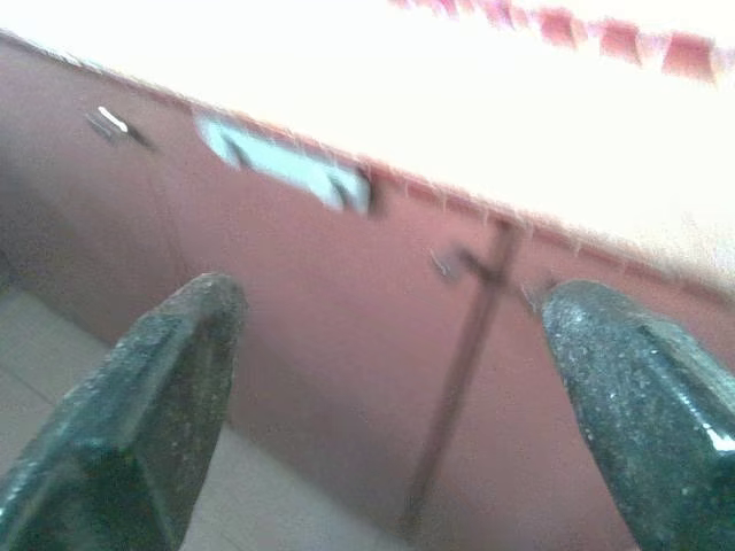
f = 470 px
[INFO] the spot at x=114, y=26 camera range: 27.6 centimeters
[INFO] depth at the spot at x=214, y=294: 8.6 centimeters
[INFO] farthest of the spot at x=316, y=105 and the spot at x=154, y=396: The spot at x=316, y=105
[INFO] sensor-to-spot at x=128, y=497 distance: 5.7 centimeters
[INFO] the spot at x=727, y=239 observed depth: 16.0 centimeters
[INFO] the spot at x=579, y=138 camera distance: 16.7 centimeters
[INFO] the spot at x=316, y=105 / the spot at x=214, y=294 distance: 16.4 centimeters
